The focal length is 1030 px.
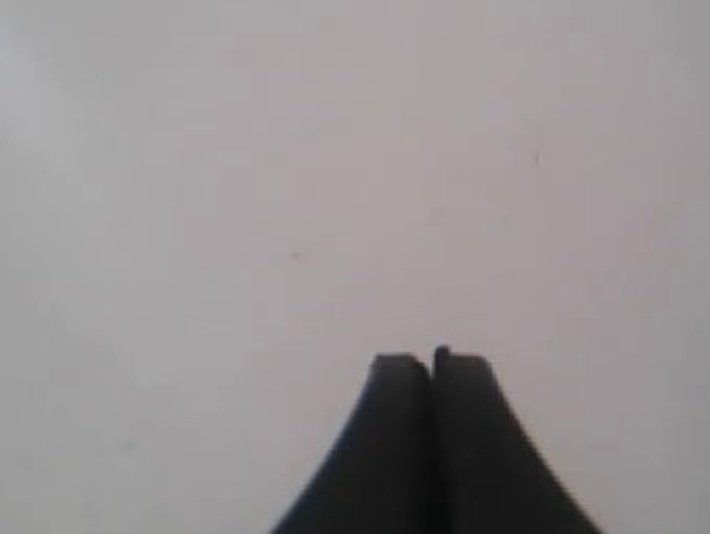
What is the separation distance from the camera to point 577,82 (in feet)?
1.223

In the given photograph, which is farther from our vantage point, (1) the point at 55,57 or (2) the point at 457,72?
(1) the point at 55,57

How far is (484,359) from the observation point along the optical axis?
29.3 cm

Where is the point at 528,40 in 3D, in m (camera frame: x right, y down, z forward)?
(0.069, -0.089, 0.397)

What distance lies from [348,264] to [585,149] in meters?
0.091

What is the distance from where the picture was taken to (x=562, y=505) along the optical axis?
8.7 centimetres

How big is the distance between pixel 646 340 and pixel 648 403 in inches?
0.82

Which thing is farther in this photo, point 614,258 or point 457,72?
point 457,72

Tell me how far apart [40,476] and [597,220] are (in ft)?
0.588

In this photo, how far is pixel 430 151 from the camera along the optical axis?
36.3 cm

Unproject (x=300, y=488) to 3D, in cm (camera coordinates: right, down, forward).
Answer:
(-1.4, 5.7, 27.8)

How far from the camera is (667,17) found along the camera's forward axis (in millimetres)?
389

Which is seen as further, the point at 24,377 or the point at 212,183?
the point at 212,183

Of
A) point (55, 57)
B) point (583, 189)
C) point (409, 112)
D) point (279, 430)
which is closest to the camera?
point (279, 430)

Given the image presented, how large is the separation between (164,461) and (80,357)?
0.179ft

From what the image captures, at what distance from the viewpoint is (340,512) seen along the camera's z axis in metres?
0.086

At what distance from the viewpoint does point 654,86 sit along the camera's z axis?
36.1 cm

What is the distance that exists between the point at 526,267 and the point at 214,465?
10.7 centimetres

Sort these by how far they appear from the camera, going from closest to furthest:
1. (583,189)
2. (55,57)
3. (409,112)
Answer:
(583,189)
(409,112)
(55,57)

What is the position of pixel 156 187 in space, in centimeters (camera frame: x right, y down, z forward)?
(-7.3, -3.0, 38.4)

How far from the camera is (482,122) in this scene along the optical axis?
0.368 meters

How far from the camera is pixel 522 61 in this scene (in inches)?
15.33

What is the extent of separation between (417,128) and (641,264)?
0.345ft
